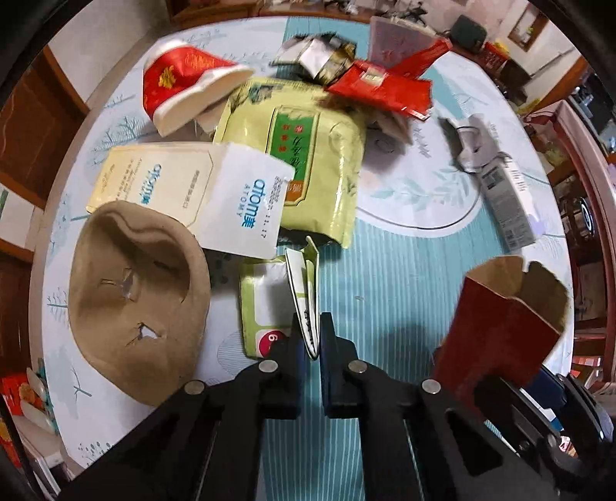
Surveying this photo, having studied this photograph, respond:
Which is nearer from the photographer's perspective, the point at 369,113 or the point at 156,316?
the point at 156,316

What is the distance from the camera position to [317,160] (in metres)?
0.13

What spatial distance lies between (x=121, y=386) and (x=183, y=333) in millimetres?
68

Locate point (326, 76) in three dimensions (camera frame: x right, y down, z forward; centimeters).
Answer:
(1.6, -14.9, 14.8)

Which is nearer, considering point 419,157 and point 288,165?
point 288,165

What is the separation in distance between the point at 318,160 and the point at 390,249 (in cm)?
7.4

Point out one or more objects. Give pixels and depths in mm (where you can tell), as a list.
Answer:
- green tea bag (308, 162): 131 mm
- brown paper bowl (139, 301): 125 mm
- red paper cup (185, 85): 119 mm
- pale green wipes pack (262, 305)

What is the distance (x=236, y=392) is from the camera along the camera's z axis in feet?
0.20

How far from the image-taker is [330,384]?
0.07 metres

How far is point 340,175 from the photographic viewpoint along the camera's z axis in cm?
13.6

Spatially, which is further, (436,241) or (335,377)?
(436,241)

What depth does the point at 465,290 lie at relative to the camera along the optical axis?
8.7 centimetres

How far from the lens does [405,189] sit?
16.3 cm

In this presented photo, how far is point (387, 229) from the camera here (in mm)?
154

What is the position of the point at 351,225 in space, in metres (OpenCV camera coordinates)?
(0.027, -0.021, 0.140)

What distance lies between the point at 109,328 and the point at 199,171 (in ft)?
0.38

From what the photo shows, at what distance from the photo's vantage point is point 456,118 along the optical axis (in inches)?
7.64

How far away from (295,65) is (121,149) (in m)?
0.15
